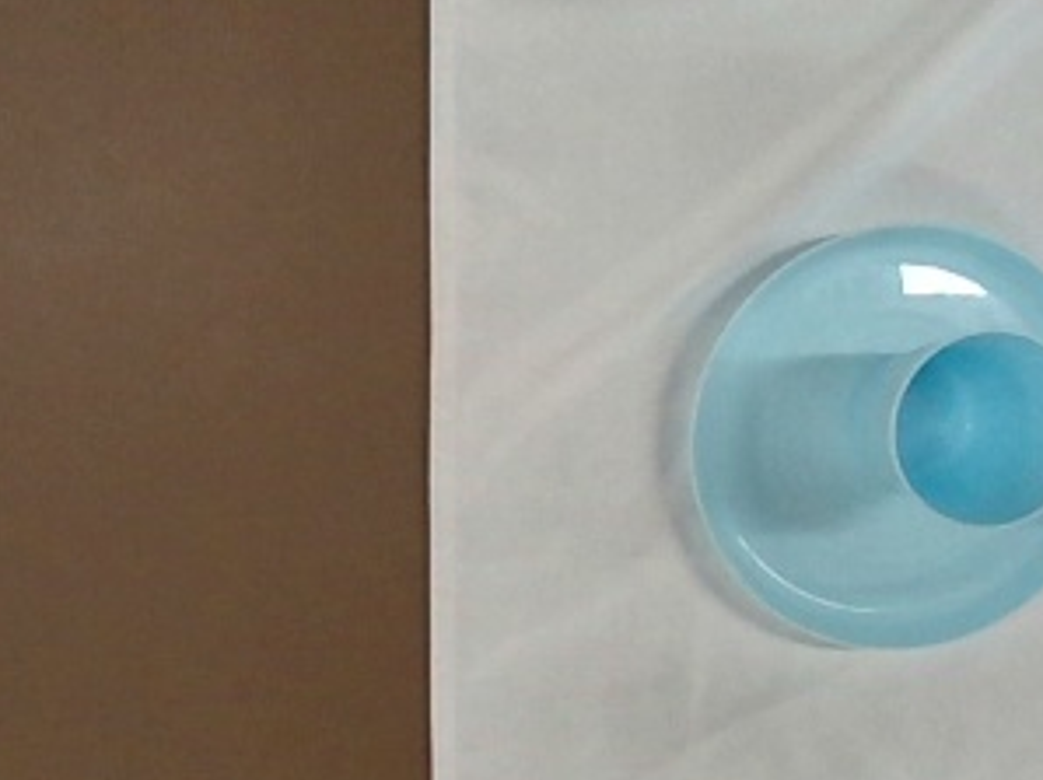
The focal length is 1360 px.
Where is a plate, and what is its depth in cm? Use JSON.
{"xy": [876, 575], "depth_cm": 60.6}
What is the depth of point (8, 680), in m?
0.62
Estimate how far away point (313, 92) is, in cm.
57.9
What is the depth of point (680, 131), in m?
0.58
